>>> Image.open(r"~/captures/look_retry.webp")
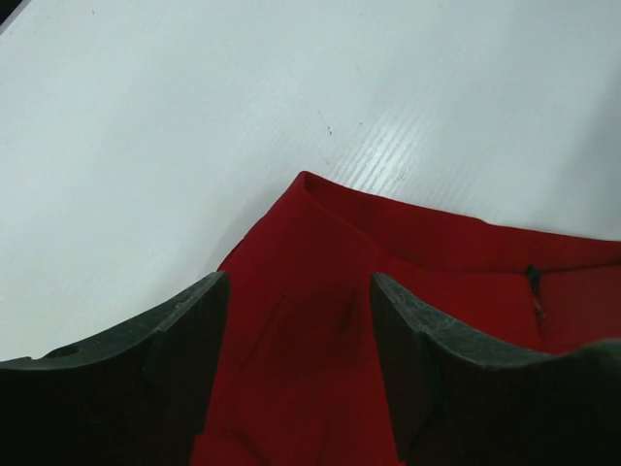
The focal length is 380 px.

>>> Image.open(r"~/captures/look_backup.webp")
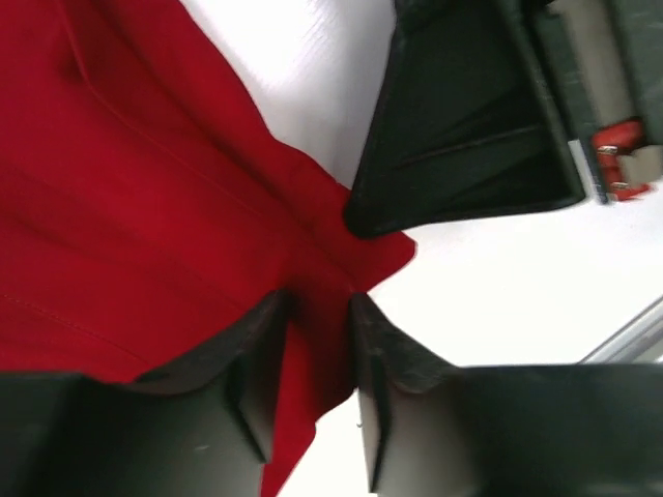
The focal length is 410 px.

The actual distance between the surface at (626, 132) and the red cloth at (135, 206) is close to 164 millimetres.
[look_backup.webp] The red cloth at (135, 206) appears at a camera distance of 164 millimetres.
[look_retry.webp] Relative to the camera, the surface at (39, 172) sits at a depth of 198 millimetres.
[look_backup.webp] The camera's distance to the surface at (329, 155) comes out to 178 millimetres.
